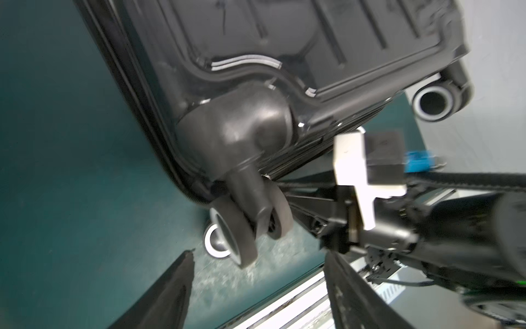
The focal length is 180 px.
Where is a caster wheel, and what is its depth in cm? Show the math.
Pixel: (216, 248)
Edge pixels: (206, 227), (221, 258)
Apparent span = √((221 − 206)² + (258 − 227)²) = 34 px
Actual span ≈ 5.4 cm
Depth = focal length × actual span ÷ apparent span = 180 × 5.4 ÷ 34 = 28.6 cm
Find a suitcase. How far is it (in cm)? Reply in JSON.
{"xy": [243, 80], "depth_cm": 12.3}
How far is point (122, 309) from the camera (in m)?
0.250
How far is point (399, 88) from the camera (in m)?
0.195
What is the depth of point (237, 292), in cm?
30.1
